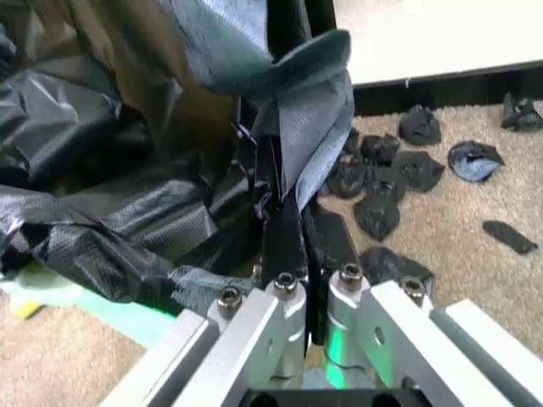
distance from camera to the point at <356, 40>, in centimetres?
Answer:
45.7 centimetres
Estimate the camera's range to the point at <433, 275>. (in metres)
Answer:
0.346 metres
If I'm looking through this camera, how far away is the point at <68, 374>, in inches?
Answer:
16.2 inches
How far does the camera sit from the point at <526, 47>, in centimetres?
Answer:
40.7 centimetres
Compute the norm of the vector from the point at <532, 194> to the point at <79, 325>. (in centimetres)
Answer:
69.1 centimetres
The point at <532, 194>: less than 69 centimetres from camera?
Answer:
yes
